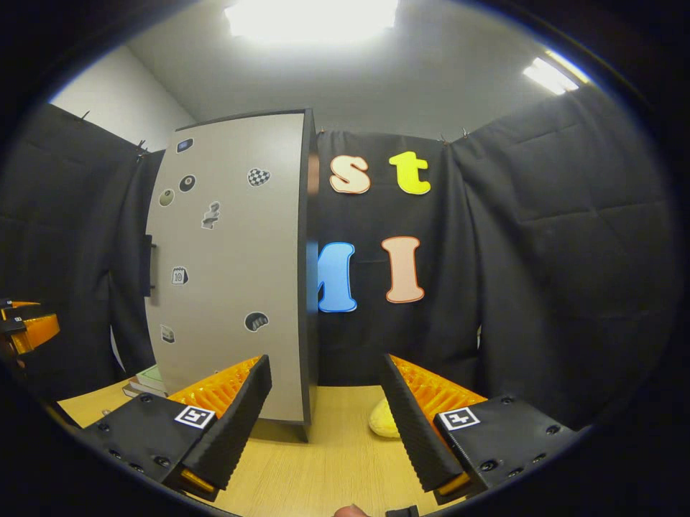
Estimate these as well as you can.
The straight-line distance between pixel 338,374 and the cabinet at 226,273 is 33.9 inches.
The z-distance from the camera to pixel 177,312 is 16.7 inches.
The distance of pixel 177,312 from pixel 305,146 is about 20.7 inches.
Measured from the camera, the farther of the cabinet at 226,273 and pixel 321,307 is pixel 321,307.
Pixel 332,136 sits 51.1 inches from the camera.
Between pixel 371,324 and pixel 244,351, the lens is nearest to pixel 244,351.
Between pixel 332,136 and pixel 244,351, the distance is 56.4 inches.
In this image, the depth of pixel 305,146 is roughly 17.3 inches.
